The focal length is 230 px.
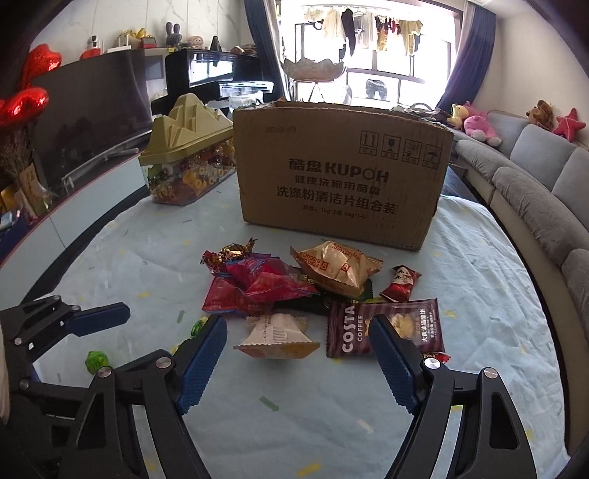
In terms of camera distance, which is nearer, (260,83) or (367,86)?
(260,83)

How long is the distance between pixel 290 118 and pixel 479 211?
39.3 centimetres

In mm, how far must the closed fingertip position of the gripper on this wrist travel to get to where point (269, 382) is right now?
64

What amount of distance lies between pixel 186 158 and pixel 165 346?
0.292 meters

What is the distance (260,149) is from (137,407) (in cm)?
27.2

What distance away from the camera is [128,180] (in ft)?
3.205

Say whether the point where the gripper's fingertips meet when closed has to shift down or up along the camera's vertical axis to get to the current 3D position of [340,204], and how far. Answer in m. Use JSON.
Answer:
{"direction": "up", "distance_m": 0.090}

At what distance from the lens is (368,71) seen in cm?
290.5

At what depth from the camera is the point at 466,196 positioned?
16.35 inches

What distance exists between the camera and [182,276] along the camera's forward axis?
0.227m

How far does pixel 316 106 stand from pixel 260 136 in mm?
147

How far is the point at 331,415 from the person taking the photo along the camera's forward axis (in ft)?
0.412

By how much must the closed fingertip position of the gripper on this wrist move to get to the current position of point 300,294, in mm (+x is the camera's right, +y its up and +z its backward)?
(1, 4, -47)

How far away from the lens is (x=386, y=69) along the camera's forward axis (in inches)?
107.99

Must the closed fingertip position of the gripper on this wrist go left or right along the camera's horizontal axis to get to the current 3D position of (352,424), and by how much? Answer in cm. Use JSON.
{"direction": "right", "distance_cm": 3.6}

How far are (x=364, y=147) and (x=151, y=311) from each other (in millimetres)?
265

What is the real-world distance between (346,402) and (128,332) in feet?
0.675

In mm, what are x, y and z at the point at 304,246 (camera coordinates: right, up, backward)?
(7, 8, -265)

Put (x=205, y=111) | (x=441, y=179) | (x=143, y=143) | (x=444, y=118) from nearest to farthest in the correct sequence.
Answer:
(x=441, y=179), (x=205, y=111), (x=143, y=143), (x=444, y=118)

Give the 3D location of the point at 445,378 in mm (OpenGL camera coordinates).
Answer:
(51, -44, -58)

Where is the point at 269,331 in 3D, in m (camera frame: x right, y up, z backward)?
(-0.018, -0.049, -0.136)

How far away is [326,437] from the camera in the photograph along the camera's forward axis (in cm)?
11.3

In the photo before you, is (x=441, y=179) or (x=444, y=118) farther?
(x=444, y=118)

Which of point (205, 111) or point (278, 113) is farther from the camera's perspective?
point (205, 111)

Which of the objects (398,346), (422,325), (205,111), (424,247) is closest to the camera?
(398,346)

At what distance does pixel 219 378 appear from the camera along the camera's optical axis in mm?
146

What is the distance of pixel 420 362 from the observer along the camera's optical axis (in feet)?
0.233
